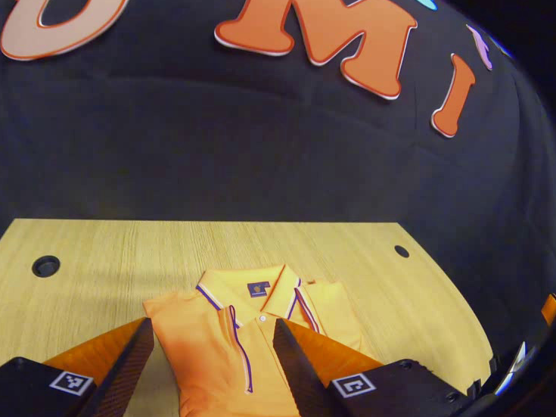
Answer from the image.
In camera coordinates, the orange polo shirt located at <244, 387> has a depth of 21.7 centimeters.
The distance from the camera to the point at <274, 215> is 55.8 centimeters.
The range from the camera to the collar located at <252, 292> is 36.2 centimeters.
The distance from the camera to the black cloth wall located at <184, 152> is 37.2 centimeters.
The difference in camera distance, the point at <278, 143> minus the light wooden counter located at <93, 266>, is 12.8 centimeters.
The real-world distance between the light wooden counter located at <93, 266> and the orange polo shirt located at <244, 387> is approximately 31.4 centimeters.
